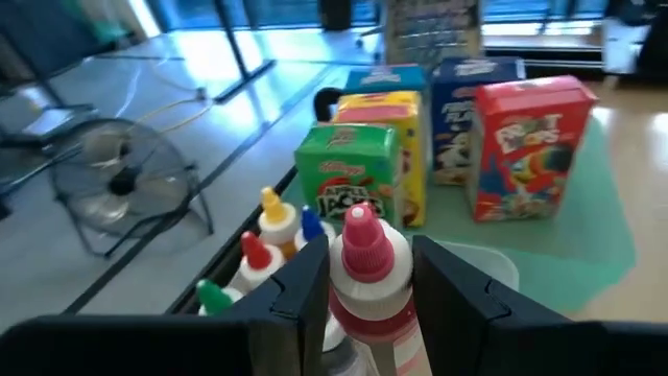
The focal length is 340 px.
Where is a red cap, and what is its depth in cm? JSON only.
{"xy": [367, 256], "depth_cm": 9.1}
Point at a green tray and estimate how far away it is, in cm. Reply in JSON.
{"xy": [571, 251], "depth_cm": 28.7}
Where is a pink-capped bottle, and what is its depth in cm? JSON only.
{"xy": [372, 308], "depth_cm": 9.7}
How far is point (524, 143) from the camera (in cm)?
26.1
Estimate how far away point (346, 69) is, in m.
2.712
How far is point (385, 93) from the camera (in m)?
0.279
